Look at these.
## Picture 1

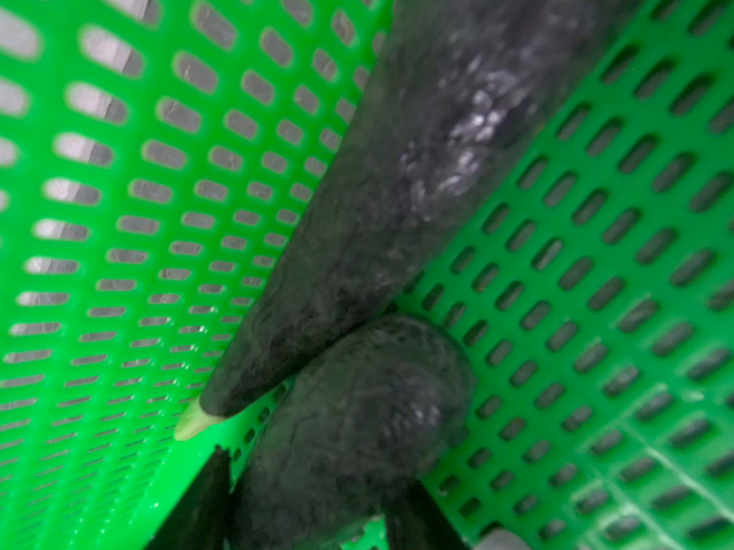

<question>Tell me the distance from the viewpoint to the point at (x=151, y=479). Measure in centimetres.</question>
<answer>12.4</answer>
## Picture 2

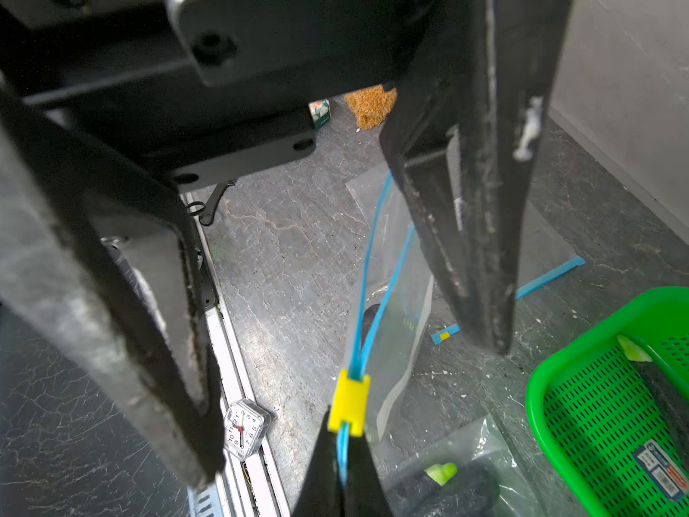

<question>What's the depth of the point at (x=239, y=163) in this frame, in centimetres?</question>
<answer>9.5</answer>
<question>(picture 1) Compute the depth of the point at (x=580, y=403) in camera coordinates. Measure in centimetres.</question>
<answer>8.3</answer>
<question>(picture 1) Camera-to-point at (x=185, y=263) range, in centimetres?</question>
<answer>7.6</answer>
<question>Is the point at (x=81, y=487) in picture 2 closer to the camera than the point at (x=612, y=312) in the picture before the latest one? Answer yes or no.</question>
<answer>No</answer>
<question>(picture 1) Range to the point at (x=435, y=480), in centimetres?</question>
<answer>9.5</answer>
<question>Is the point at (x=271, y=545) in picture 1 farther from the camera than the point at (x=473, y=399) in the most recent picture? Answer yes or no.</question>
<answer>No</answer>
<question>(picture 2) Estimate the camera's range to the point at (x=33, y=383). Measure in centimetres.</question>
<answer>51.1</answer>
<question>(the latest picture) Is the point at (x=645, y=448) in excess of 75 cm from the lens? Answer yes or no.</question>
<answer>No</answer>
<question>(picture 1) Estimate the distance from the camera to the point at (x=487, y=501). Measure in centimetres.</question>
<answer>9.1</answer>
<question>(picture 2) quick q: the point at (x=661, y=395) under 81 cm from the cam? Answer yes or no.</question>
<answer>Yes</answer>
